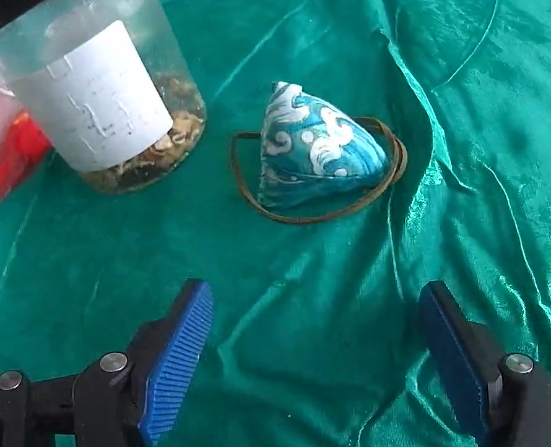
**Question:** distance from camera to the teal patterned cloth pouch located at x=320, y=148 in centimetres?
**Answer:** 13.1 centimetres

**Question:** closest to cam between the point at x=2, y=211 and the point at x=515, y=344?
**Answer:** The point at x=515, y=344

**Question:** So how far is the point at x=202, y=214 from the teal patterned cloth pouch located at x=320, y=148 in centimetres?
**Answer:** 6.4 centimetres

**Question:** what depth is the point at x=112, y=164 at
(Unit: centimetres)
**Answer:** 16.9 centimetres

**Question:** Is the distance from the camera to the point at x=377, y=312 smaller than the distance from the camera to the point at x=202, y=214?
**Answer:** Yep

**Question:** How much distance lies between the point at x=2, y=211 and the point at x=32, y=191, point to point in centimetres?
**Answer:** 3.0 centimetres

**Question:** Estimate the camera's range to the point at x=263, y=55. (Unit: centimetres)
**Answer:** 22.5 centimetres

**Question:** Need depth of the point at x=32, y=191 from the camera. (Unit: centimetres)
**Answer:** 20.9 centimetres

